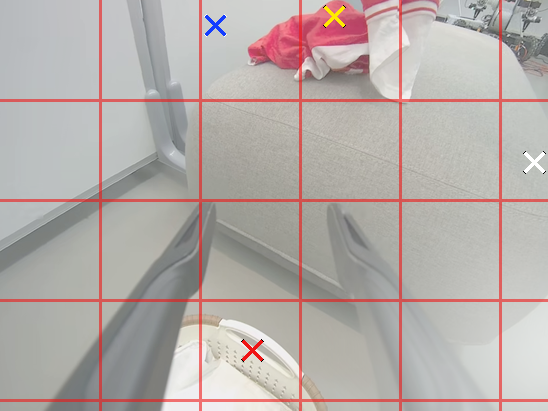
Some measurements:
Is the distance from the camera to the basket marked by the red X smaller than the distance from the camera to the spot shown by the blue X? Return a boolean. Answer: true
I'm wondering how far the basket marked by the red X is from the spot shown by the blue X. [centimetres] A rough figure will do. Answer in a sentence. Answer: The distance from the spot shown by the blue X to the basket marked by the red X is 77 cm.
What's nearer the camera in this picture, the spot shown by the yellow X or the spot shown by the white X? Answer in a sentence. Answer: Of the spot shown by the yellow X and the spot shown by the white X, the lower depth value goes to the spot shown by the white X.
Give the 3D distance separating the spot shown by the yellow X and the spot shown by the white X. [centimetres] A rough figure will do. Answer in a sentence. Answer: The direct distance between the spot shown by the yellow X and the spot shown by the white X works out to 32 cm.
